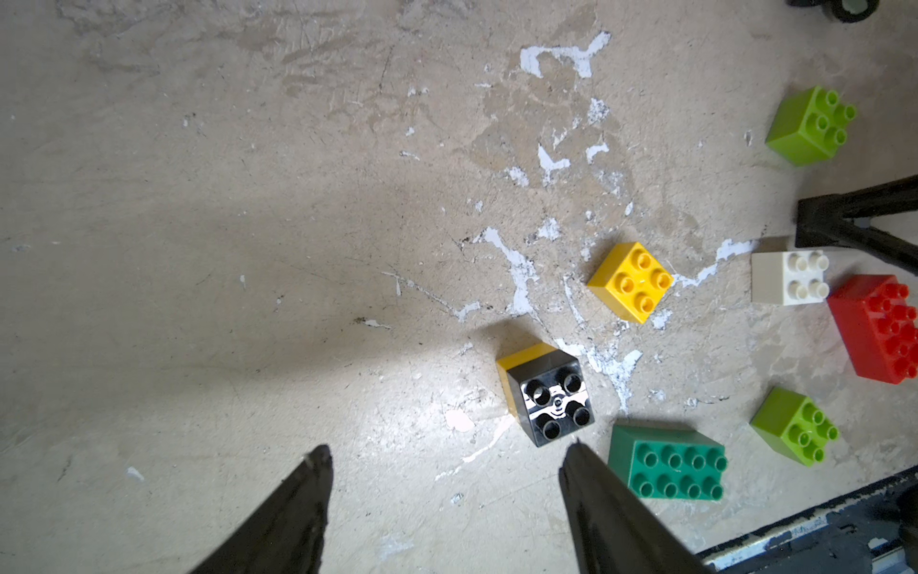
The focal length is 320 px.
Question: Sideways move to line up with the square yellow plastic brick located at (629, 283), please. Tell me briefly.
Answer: About 0.097 meters to the right.

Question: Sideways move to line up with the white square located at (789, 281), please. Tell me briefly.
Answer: About 0.213 meters to the right.

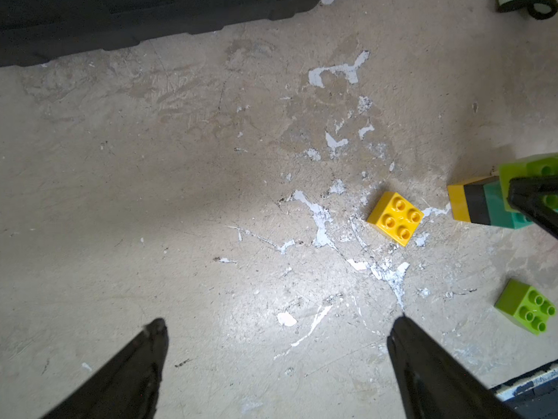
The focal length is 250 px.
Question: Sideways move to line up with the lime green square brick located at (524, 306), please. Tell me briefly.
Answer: About 0.218 meters to the right.

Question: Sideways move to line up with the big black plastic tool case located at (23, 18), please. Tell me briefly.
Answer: About 0.150 meters to the left.

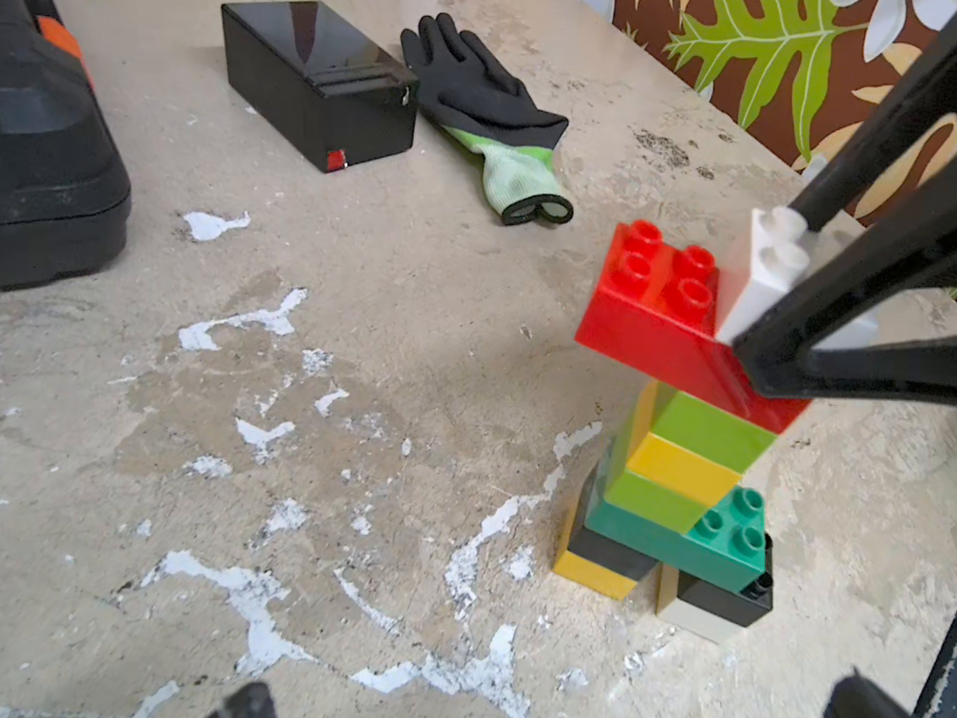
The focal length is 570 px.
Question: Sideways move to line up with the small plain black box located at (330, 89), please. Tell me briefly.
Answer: About 0.130 meters to the left.

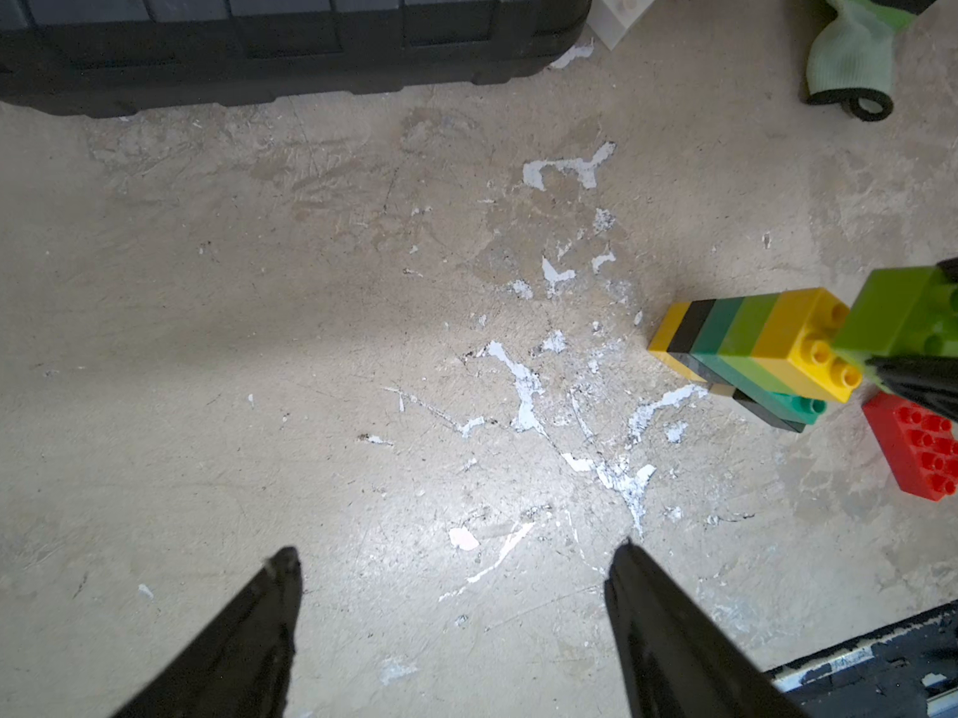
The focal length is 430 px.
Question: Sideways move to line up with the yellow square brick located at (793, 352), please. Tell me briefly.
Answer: About 0.127 meters to the right.

